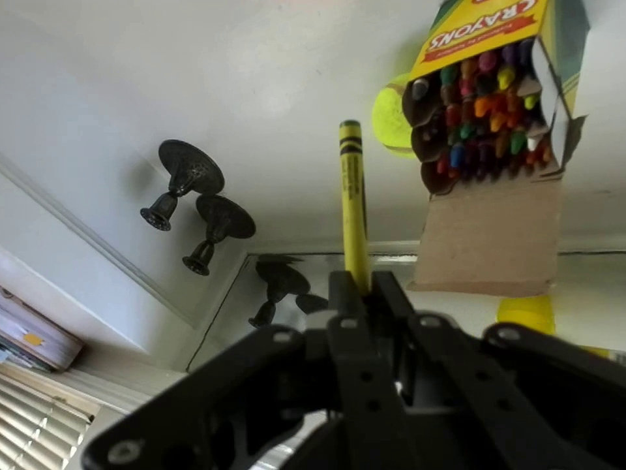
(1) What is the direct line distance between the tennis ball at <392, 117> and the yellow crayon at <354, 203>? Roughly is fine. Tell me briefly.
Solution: roughly 19 cm
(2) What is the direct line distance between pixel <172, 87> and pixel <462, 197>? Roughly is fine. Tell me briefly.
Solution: roughly 34 cm
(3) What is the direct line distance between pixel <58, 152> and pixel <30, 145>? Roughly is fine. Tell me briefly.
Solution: roughly 3 cm
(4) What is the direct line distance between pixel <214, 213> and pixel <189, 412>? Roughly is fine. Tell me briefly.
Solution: roughly 56 cm
